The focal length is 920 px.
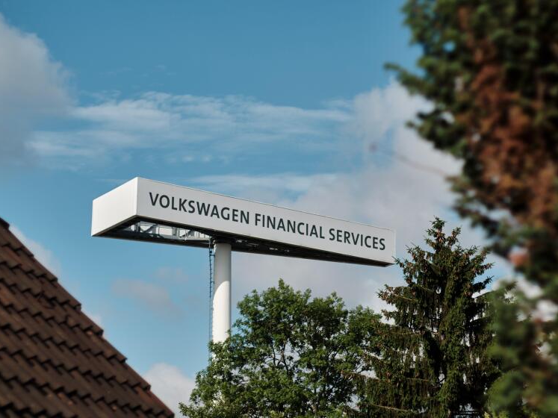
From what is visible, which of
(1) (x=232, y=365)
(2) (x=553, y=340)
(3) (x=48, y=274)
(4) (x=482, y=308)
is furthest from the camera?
(1) (x=232, y=365)

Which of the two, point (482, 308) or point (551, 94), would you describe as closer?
point (551, 94)

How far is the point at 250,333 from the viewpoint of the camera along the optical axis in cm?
5142

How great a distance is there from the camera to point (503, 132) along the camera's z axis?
7851 millimetres

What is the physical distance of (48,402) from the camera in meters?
13.3

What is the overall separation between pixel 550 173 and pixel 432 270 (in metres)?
35.5

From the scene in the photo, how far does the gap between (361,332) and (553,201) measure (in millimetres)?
44420

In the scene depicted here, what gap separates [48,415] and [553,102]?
8.58m

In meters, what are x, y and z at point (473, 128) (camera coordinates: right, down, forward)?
(1.74, -0.72, 8.23)

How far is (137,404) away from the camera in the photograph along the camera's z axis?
14.5 metres

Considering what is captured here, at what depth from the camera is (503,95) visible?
25.9 ft

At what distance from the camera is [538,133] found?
783 centimetres

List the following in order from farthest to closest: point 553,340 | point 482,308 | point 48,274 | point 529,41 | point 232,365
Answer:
point 232,365 → point 482,308 → point 48,274 → point 553,340 → point 529,41

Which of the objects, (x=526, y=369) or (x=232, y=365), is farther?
(x=232, y=365)

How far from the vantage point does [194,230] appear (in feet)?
177

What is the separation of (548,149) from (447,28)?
1489 mm

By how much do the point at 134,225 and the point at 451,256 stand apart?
1937cm

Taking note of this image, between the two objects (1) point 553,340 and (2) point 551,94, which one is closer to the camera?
(2) point 551,94

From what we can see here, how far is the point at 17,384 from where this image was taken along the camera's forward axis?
43.2 ft

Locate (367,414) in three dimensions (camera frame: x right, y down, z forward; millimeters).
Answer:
(4084, 9535, 42623)

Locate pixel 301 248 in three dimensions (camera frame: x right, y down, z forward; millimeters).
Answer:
(1407, 2462, 57771)

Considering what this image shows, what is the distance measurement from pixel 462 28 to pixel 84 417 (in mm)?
8329

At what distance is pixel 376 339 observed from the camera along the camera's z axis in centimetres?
4362
